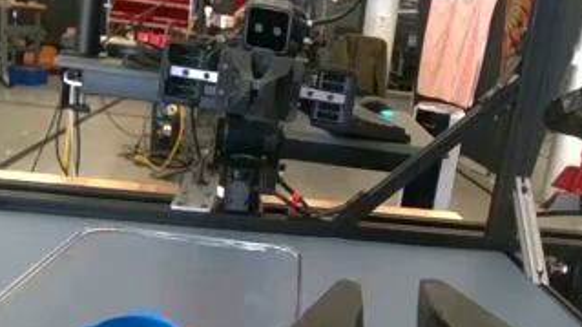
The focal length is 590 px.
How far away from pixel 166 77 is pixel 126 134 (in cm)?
414.1

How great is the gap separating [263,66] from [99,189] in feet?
1.149

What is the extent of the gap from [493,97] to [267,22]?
33.7 centimetres

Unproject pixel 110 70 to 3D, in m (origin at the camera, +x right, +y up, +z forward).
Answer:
(-0.352, 0.181, 1.206)

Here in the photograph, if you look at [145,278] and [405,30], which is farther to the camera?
[405,30]

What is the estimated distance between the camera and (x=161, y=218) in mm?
758

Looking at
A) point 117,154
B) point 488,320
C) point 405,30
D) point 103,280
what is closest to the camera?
point 488,320

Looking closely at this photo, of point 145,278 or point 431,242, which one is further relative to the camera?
point 431,242

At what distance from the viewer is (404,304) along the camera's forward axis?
0.599 metres

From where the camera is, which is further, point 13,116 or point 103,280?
point 13,116

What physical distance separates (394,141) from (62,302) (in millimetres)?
833

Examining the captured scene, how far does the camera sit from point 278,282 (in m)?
0.620

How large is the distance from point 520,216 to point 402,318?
0.287 meters

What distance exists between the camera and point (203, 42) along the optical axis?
0.580 m

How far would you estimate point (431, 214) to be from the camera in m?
0.880

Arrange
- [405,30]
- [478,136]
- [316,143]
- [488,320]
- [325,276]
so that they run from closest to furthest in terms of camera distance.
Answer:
[488,320] → [325,276] → [478,136] → [316,143] → [405,30]

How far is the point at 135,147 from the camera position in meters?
4.285

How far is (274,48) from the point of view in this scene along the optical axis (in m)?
0.599

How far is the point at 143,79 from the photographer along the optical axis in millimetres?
1201

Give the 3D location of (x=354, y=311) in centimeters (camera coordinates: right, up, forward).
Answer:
(1.0, -2.3, 8.9)

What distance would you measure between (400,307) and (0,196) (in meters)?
0.505

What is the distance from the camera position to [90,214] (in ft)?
2.463

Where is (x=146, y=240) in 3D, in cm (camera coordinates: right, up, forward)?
(-16.6, -9.0, 69.8)
